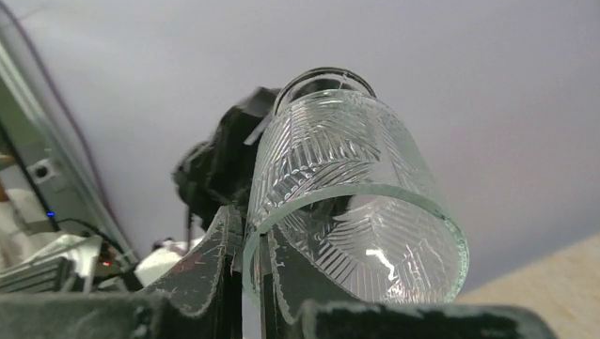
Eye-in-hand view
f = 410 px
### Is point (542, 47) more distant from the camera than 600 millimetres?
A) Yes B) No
A) Yes

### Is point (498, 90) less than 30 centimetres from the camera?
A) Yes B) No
B) No

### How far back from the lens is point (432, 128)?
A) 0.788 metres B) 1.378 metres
A) 0.788 metres

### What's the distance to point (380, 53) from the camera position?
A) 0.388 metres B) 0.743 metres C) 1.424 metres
B) 0.743 metres

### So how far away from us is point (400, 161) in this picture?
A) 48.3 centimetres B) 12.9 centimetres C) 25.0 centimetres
B) 12.9 centimetres

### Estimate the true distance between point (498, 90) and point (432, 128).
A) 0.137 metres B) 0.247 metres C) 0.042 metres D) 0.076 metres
A) 0.137 metres

